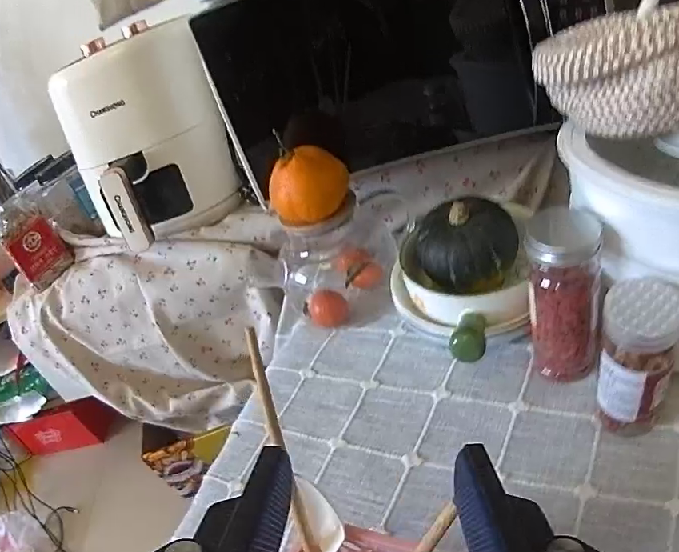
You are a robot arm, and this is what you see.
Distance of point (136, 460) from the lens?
918 mm
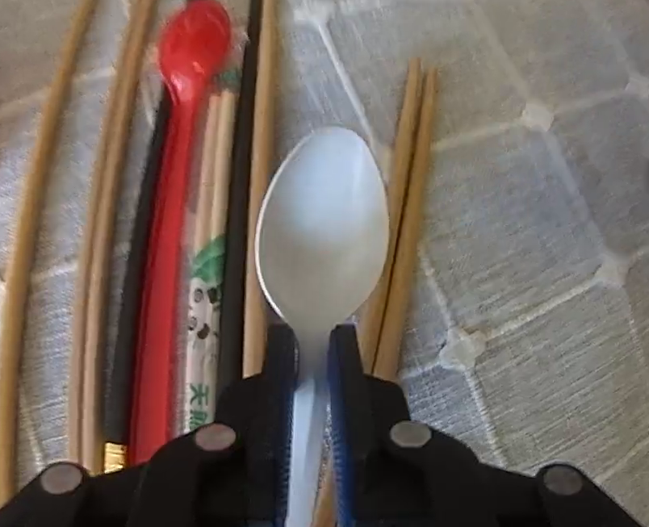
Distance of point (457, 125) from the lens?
178 mm
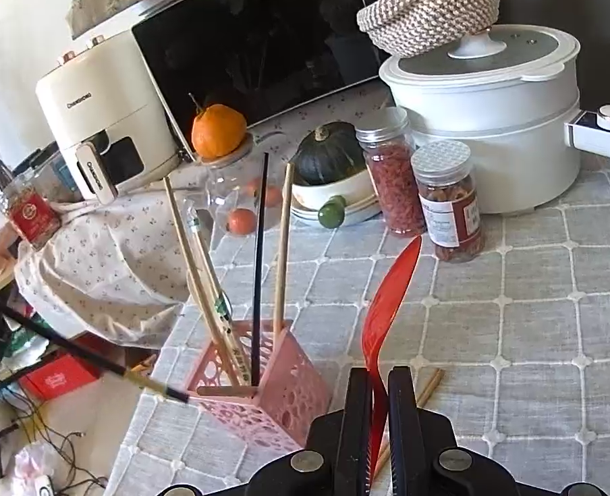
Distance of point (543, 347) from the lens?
304 mm
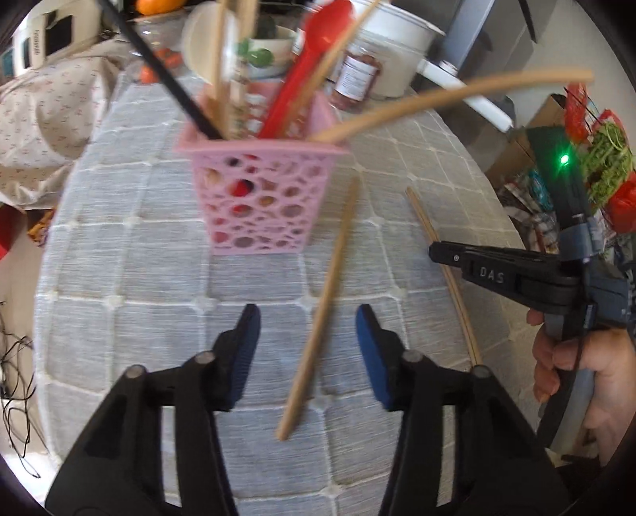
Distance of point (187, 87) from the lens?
273 mm
